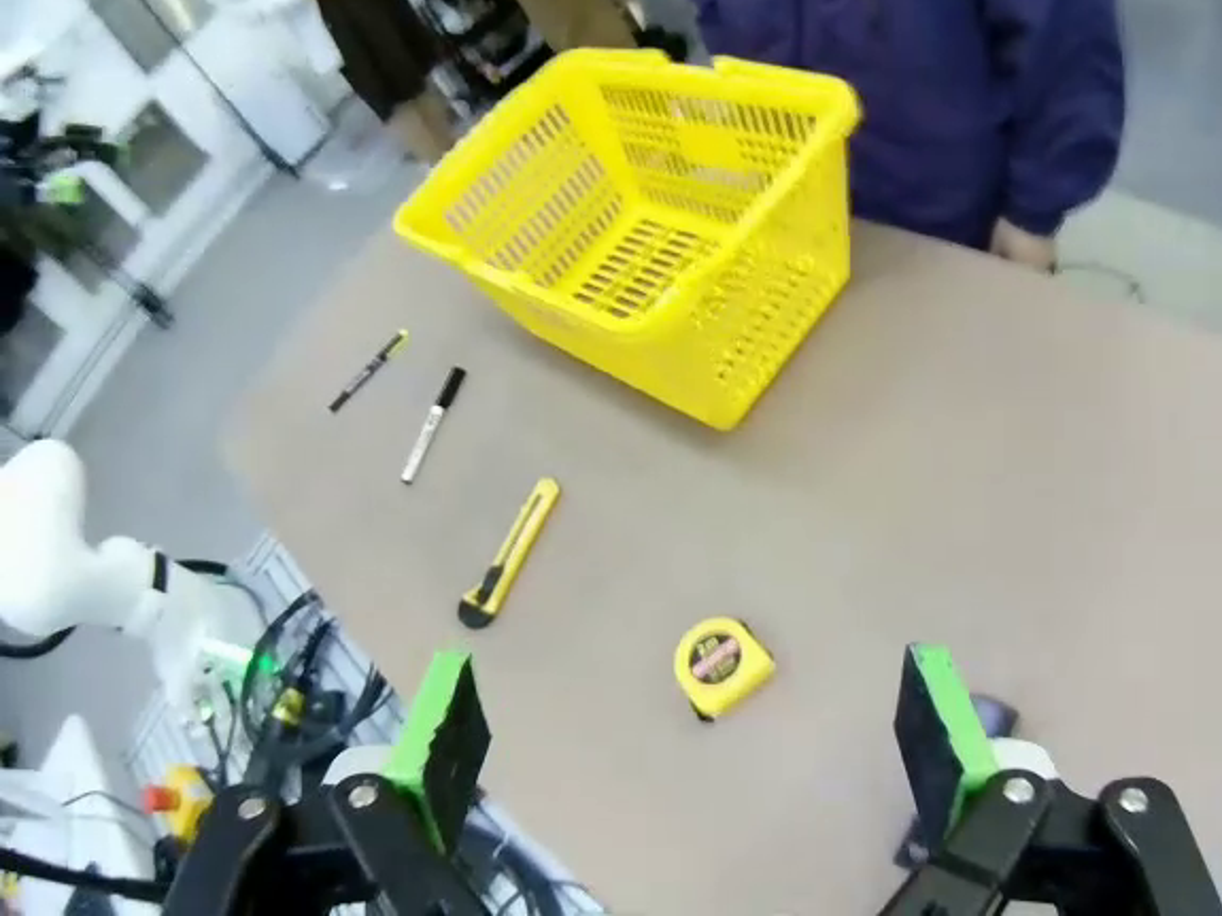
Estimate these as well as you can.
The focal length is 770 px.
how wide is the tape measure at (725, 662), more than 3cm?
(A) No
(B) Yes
(B) Yes
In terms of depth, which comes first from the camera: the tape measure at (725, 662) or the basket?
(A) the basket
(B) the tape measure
(B) the tape measure
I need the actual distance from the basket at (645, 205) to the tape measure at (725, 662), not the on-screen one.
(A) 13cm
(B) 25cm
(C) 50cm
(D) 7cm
(C) 50cm
